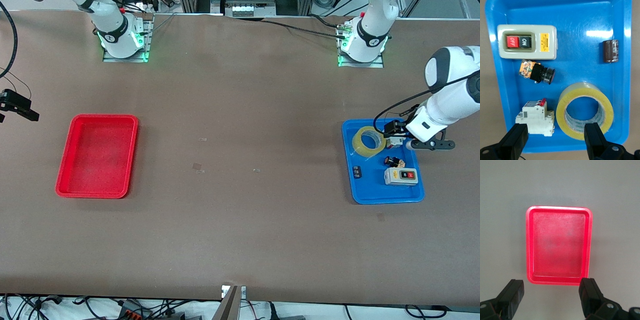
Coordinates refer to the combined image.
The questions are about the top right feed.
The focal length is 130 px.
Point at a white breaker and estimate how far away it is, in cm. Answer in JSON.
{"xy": [536, 118], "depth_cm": 26.6}
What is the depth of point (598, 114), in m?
0.288
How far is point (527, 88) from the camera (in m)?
0.291
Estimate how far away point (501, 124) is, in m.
0.310
